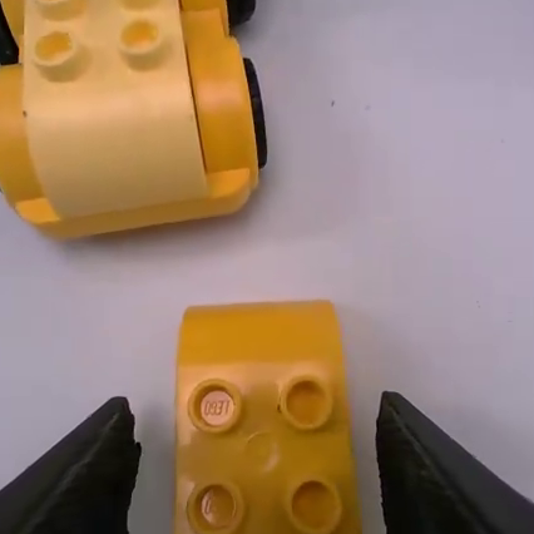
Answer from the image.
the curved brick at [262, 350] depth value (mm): 91
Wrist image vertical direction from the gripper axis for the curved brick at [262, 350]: up
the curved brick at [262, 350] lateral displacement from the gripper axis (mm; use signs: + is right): 1
